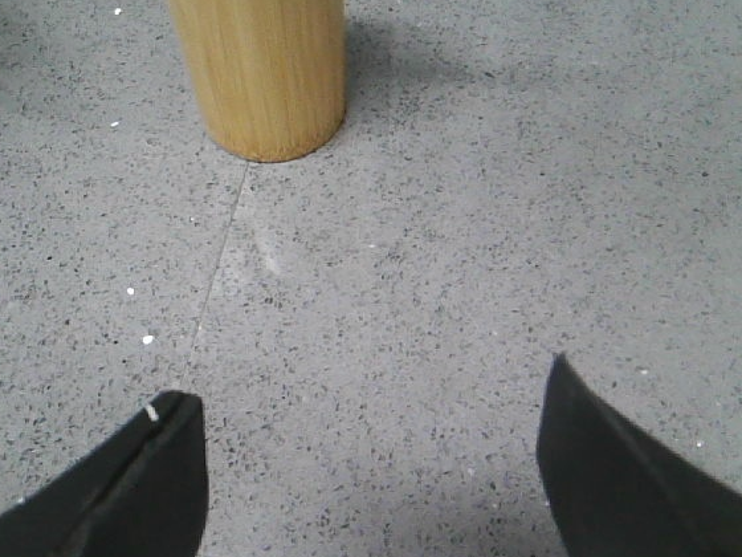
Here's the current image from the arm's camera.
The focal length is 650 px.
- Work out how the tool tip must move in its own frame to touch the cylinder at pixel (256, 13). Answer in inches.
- You'd move 1.8 in to the left, 2.7 in up and 7.3 in forward.
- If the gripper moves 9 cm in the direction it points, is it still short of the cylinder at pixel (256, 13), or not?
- yep
